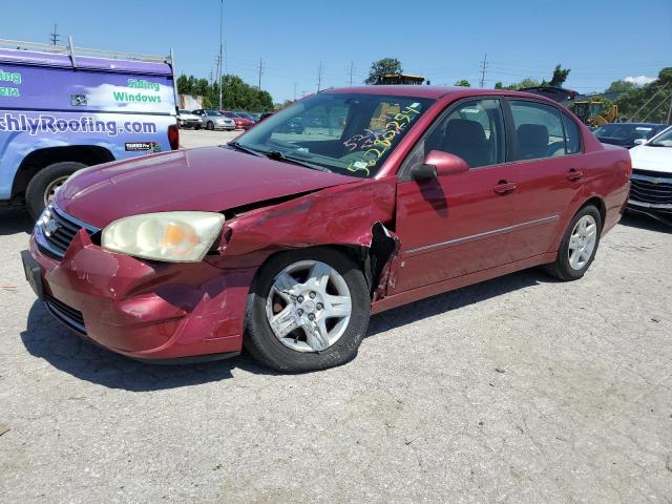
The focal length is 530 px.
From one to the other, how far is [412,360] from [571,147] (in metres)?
2.64

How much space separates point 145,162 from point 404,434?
2371 millimetres

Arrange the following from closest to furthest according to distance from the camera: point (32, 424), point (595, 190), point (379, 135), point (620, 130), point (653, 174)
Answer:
point (32, 424) → point (379, 135) → point (595, 190) → point (653, 174) → point (620, 130)

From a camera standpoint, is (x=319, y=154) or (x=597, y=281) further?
(x=597, y=281)

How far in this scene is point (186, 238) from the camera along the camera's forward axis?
8.20 ft

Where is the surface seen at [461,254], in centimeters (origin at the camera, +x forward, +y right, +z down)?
(374, 88, 2)

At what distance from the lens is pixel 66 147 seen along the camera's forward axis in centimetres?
568

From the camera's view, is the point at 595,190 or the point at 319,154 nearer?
the point at 319,154

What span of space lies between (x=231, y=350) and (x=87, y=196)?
1194 mm

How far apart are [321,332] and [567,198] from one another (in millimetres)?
2691

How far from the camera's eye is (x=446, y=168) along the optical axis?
3303 millimetres

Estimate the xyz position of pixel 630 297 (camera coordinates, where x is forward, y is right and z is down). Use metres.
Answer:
(4.75, 2.63, 0.41)

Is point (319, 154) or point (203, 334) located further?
point (319, 154)

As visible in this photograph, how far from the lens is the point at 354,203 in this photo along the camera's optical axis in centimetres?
301

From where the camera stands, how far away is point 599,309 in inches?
174

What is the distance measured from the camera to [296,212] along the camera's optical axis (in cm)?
279

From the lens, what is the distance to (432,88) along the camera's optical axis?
397 cm

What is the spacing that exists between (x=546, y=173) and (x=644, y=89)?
65107mm

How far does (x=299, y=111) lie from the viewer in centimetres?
429

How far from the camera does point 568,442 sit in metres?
2.61

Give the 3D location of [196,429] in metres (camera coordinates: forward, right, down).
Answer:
(2.51, -0.66, 0.84)

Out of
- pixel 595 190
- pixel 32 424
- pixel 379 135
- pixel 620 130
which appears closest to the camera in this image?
pixel 32 424

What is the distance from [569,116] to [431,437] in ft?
11.6
